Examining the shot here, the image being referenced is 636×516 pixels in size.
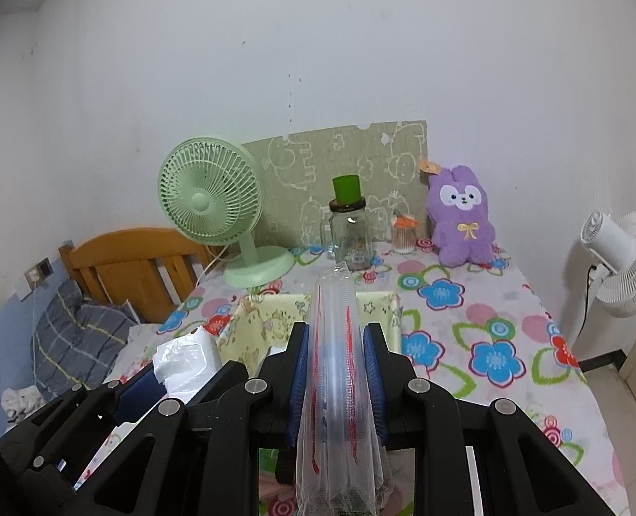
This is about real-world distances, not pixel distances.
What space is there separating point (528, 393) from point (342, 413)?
304 mm

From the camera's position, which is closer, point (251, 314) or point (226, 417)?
point (226, 417)

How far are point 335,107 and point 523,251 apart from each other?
60.6 centimetres

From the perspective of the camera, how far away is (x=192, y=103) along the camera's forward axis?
0.605 meters

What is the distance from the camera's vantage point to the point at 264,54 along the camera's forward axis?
20.72 inches

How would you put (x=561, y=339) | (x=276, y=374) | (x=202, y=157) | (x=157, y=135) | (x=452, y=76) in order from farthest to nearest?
(x=157, y=135), (x=452, y=76), (x=202, y=157), (x=561, y=339), (x=276, y=374)

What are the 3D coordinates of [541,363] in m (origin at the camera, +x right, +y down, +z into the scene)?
(0.290, 0.140, 0.268)

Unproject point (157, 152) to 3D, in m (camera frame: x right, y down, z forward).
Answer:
(-0.462, -0.299, 0.681)

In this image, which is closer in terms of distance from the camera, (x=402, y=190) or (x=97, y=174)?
(x=402, y=190)

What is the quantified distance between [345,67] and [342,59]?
0.067 feet

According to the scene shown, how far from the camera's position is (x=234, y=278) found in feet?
2.019

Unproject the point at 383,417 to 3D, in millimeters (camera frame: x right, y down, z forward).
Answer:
(18, 44, 68)

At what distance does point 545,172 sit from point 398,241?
43.5cm

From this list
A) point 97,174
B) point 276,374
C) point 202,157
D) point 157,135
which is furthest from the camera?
point 97,174

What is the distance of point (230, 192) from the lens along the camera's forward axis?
46.5 cm

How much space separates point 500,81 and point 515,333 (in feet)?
1.780

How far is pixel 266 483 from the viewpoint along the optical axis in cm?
21.3

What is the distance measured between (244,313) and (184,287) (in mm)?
605

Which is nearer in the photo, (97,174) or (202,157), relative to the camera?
(202,157)

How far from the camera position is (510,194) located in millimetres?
565

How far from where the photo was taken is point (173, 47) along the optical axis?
53.1 centimetres

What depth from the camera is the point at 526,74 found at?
421 millimetres

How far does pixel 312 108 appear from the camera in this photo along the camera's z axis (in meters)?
0.576
